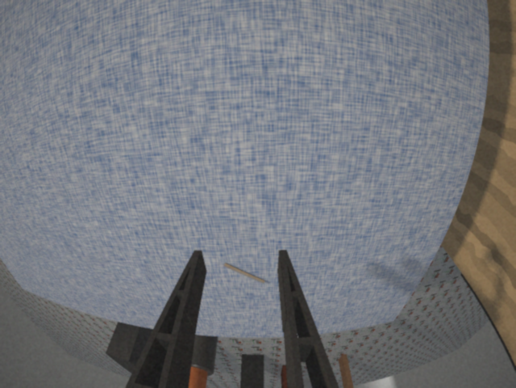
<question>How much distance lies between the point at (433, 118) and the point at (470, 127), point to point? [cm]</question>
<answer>They're about 6 cm apart.</answer>
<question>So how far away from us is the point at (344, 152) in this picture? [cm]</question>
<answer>The depth is 17 cm.</answer>
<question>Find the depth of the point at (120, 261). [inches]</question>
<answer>Estimated at 9 in.</answer>
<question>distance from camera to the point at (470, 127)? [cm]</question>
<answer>It's 15 cm away.</answer>
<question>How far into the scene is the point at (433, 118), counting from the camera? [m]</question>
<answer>It's 0.15 m away.</answer>
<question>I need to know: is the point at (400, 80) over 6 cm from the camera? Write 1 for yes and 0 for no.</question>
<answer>1</answer>
